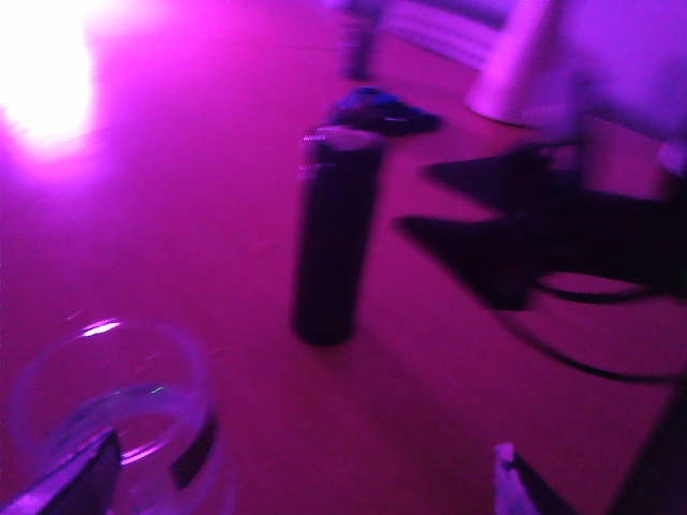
Q1. Does the direction the gripper faces take it within 50 millimeters of the thermos cup at [335, 237]? Return a boolean.
A1. false

Q2. Along the line the hand is pointing, how far ahead of the fingertips does the thermos cup at [335, 237] lie? Use a full sentence.
A2. The approach-axis offset between the TCP and the thermos cup at [335, 237] is 292 millimeters.

